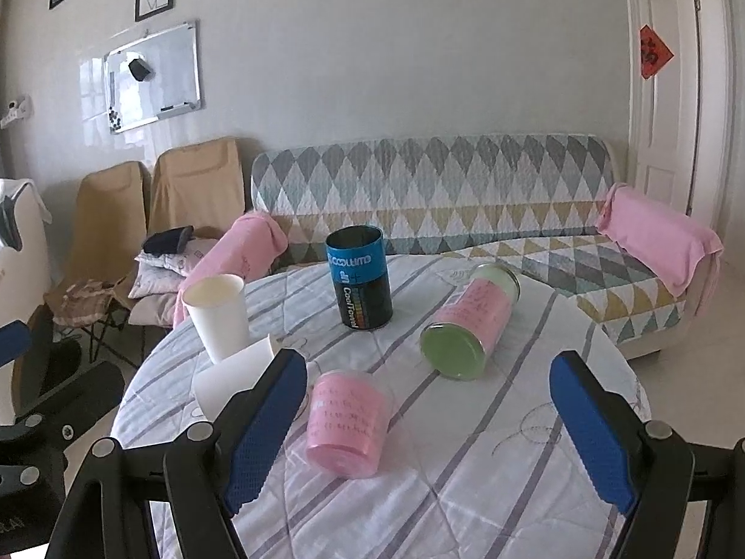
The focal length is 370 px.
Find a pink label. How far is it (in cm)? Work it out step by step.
Pixel: (481, 307)
Opposite edges: (453, 295), (504, 327)
Span in the image = √((504 - 453)² + (327 - 295)²) = 60 px
Real span ≈ 6.0 cm
Distance = focal length · real span / span in the image = 370 · 6.0 / 60 = 37.0 cm
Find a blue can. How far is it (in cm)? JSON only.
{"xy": [354, 249], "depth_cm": 38.0}
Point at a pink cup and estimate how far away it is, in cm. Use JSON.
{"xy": [350, 410], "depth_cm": 25.0}
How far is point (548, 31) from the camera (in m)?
1.425
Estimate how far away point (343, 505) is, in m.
0.221
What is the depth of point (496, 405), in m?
0.309
